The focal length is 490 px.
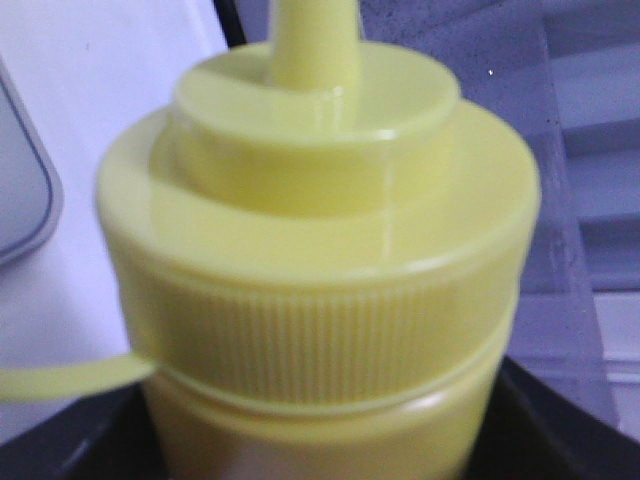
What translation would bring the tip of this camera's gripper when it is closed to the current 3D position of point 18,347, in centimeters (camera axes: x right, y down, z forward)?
(-11.7, 1.4, 7.4)

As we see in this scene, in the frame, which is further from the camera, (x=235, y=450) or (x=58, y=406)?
(x=58, y=406)

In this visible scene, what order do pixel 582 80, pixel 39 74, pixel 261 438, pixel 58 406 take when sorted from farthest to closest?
pixel 582 80, pixel 39 74, pixel 58 406, pixel 261 438

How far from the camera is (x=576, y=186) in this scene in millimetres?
836

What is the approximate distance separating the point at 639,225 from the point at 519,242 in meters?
0.866

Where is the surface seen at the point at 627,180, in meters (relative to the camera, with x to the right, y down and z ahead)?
(0.498, -0.077, 0.796)

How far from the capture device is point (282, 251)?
0.055 meters

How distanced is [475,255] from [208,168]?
0.037 meters

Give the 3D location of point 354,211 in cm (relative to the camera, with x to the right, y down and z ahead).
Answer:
(0.5, -0.2, 6.0)

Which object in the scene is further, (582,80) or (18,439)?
(582,80)

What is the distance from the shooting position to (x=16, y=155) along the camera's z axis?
176 mm

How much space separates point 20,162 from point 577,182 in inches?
33.63

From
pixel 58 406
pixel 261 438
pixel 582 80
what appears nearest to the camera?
pixel 261 438

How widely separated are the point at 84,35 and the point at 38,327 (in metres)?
0.136

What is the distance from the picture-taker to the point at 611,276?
33.54 inches

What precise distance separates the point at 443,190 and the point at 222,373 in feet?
0.128

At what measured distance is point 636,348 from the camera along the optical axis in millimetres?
868

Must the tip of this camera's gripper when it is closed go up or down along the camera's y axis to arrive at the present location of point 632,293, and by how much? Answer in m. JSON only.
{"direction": "down", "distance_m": 0.078}

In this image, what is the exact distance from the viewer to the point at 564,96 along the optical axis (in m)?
0.788

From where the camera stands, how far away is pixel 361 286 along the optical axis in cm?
5.4

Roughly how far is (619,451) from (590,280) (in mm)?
920

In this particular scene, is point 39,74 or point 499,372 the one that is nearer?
point 499,372

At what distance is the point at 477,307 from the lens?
0.069 meters

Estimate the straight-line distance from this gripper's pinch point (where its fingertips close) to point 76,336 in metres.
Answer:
0.143

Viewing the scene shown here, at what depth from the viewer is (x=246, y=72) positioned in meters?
0.068

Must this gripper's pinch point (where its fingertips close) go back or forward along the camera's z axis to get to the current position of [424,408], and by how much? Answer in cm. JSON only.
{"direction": "back", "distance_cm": 5.0}

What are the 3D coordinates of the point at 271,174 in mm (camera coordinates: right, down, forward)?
(-5, -6, 57)
